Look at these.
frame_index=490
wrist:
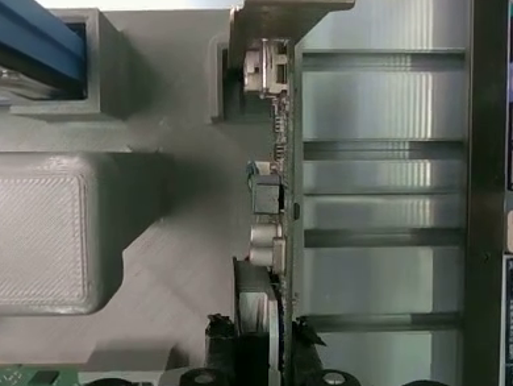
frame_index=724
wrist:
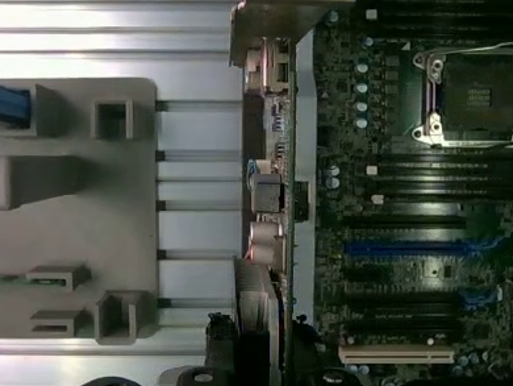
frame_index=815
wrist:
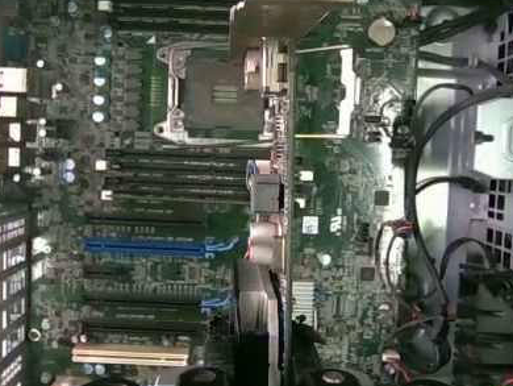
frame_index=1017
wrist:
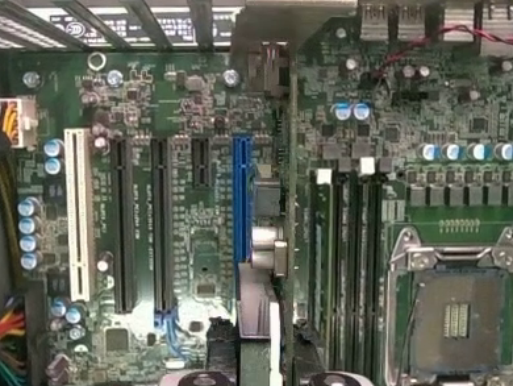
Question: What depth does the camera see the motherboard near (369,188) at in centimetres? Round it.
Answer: 27

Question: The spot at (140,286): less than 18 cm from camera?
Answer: No.

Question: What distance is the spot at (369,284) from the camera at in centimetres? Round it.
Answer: 28

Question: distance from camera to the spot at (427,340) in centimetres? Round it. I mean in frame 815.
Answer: 39

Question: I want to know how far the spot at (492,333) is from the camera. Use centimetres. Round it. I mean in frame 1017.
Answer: 29

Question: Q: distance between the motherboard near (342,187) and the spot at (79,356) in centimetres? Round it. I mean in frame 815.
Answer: 23

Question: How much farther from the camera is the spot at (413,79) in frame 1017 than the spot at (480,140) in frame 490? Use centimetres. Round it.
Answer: 4

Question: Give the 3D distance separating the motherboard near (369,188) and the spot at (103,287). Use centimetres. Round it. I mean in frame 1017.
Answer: 15

